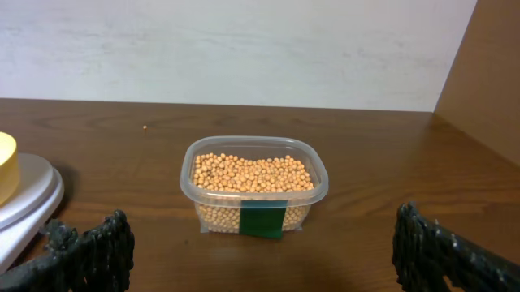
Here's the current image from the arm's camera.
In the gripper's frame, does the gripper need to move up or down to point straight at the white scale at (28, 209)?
down
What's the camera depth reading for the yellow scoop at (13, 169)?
approximately 26.4 cm
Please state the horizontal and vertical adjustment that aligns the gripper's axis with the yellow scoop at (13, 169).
24.8 cm to the left; 6.2 cm down
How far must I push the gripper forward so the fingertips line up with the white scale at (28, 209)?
approximately 14.1 cm
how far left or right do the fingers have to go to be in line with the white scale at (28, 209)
23.5 cm to the left
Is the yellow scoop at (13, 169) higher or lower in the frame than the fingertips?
higher
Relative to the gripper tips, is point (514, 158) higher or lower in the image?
higher
